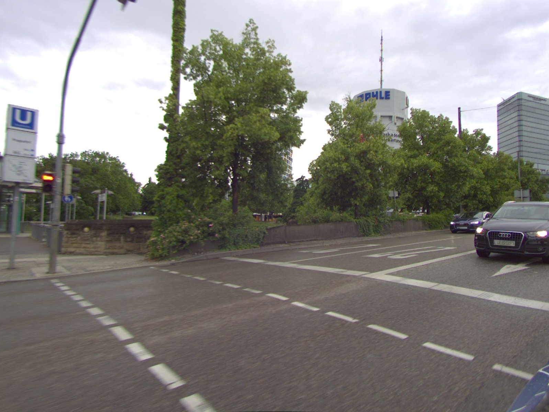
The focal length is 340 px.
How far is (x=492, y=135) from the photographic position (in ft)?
110

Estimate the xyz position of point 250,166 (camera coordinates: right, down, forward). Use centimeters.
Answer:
(-110, -176, 1552)

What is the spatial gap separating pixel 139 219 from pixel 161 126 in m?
4.97

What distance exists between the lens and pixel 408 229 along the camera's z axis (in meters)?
21.9

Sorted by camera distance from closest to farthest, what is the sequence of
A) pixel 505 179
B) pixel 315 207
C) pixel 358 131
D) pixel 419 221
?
pixel 315 207
pixel 358 131
pixel 419 221
pixel 505 179

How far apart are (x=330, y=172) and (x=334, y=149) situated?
1.49 m

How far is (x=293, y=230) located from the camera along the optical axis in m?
15.6

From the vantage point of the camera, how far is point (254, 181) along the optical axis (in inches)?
652

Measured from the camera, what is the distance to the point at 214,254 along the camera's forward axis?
39.7 feet

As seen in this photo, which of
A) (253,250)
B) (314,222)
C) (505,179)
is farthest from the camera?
(505,179)

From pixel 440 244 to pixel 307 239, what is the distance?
5.68m

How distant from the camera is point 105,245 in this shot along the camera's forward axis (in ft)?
48.2

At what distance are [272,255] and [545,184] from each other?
60302 mm

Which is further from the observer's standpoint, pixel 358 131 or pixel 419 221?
pixel 419 221

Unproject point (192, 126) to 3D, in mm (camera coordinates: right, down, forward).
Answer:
(-3069, -2857, 12760)

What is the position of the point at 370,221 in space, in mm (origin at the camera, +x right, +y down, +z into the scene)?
(5400, 862, 19173)

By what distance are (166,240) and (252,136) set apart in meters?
4.68

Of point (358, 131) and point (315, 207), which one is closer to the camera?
point (315, 207)

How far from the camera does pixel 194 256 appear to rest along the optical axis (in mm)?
11796

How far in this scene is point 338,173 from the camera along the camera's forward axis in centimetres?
1794

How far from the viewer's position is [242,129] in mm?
12131

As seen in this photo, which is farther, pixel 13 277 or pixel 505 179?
pixel 505 179

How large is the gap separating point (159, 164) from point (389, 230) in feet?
45.3
